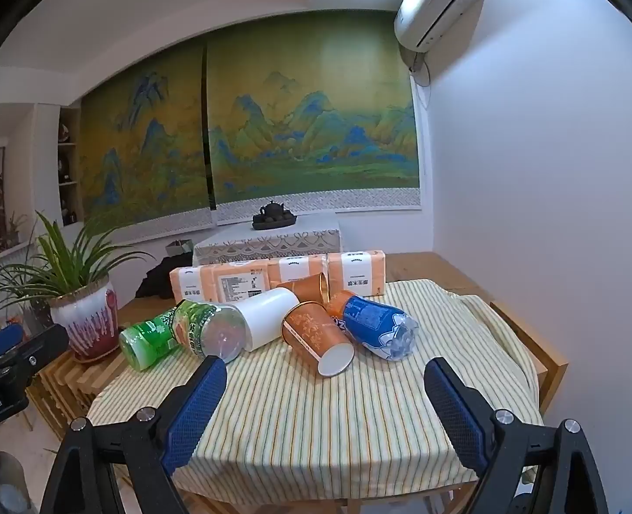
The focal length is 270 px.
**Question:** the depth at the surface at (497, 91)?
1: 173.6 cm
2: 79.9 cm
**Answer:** 2

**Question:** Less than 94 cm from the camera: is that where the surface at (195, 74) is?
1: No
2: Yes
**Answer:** 1

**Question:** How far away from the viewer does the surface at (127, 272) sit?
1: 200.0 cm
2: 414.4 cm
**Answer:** 1

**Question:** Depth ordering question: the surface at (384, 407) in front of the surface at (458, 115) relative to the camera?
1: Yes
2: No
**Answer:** 1

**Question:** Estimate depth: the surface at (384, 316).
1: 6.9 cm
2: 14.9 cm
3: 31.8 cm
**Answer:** 3

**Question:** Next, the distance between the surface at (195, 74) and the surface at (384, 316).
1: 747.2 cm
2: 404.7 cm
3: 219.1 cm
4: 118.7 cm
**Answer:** 3

